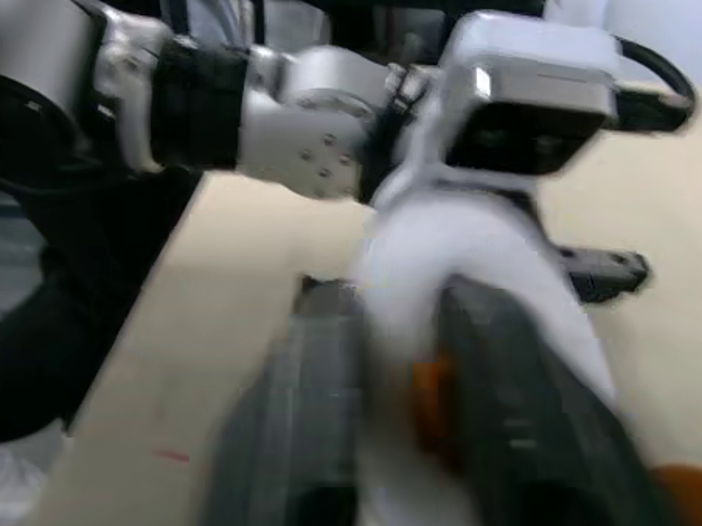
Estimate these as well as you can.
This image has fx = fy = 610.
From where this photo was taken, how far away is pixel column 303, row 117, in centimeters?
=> I'd estimate 26.1 centimeters.
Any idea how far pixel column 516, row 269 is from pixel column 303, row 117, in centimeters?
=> Around 17.2 centimeters.
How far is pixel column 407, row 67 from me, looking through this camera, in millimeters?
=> Pixel column 407, row 67 sits about 263 millimeters away.
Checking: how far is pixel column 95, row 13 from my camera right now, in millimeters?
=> Roughly 260 millimeters from the viewpoint.
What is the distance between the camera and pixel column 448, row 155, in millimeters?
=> Maybe 198 millimeters.
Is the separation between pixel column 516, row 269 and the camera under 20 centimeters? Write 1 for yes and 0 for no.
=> 1
